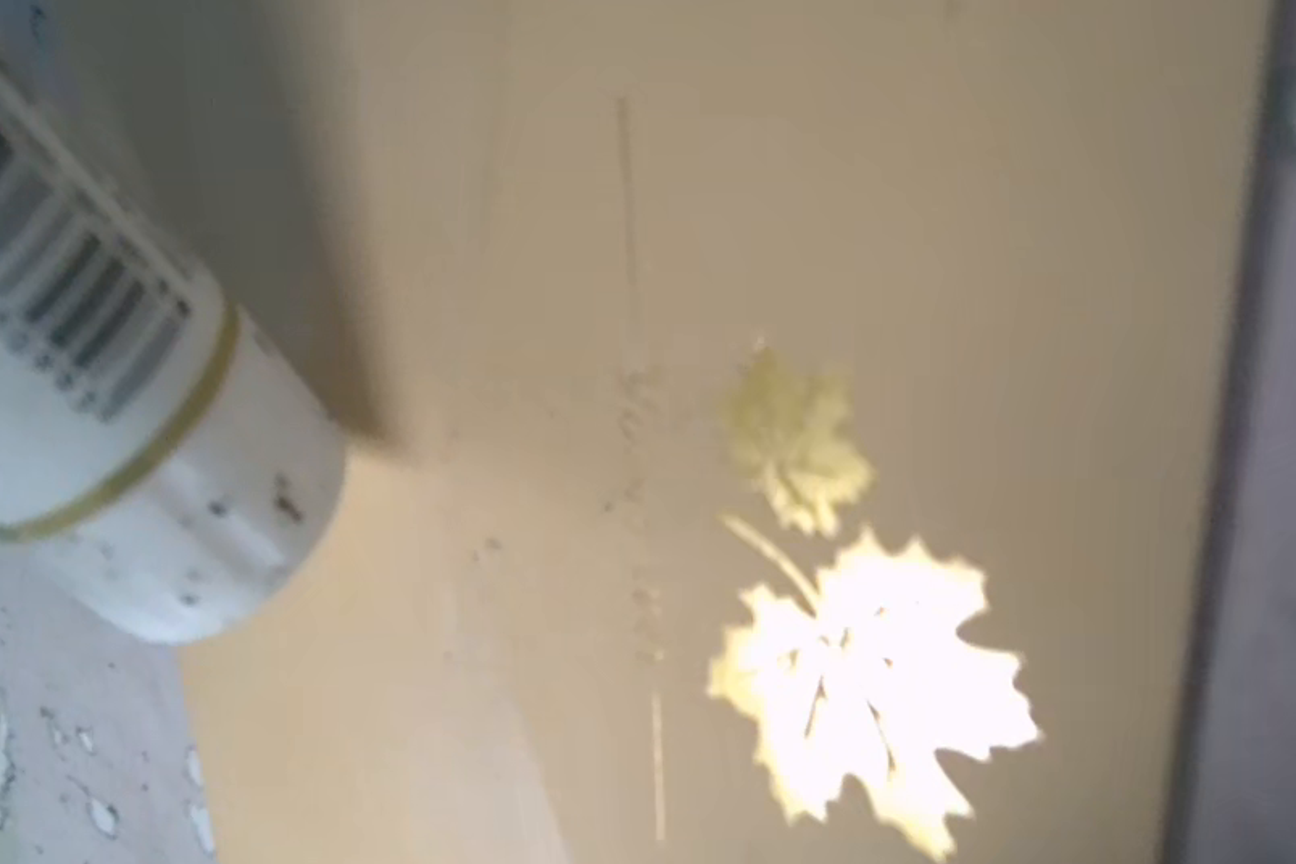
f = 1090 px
[request] wondering how long the gold maple-leaf emblem at [801, 460] is
(in millimeters)
[reply] 12 mm
[request] Estimate the distance between the camera and the gold maple-leaf emblem at [801, 460].
A: 72 mm B: 45 mm
[reply] A
